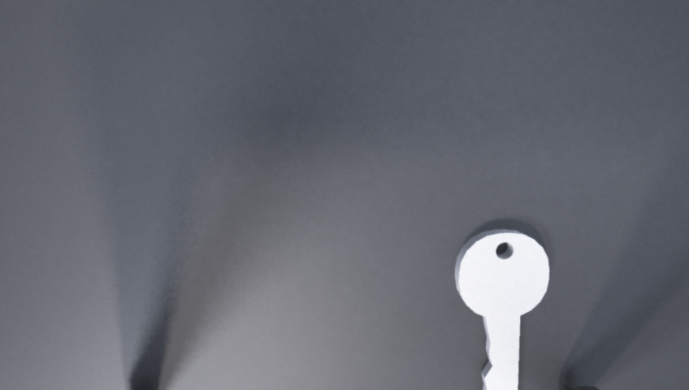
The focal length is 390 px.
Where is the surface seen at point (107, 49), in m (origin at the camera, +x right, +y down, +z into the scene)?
(-0.050, -0.030, 0.082)

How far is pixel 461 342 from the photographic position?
0.093m

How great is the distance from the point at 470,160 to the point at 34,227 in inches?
3.89

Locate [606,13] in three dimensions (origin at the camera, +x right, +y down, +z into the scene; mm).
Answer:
(54, -37, 81)

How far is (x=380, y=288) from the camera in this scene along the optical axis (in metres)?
0.091

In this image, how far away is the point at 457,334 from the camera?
0.305ft

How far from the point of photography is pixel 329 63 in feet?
0.270

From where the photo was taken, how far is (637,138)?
8.5 centimetres

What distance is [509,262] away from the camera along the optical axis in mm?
86

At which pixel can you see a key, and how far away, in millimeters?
(501, 295), 88 millimeters

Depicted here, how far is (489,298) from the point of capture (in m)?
0.088

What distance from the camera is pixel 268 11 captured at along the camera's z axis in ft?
0.265
